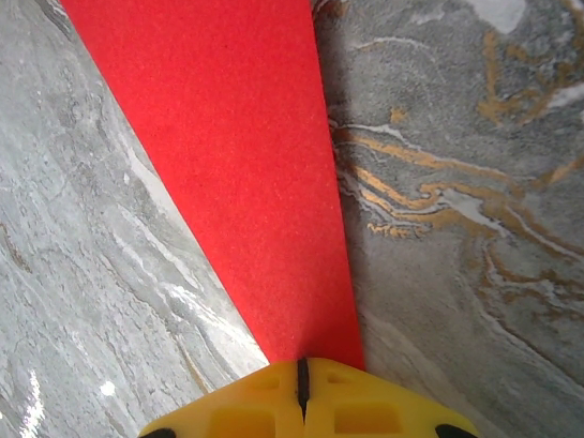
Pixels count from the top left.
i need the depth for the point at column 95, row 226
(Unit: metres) 0.124 m.
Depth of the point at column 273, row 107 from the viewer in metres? 0.076 m.
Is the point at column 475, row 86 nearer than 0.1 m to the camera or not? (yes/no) Yes.
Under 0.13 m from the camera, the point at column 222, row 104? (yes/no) Yes.
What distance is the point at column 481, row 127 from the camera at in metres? 0.063 m.
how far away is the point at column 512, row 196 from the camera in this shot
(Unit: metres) 0.063 m.
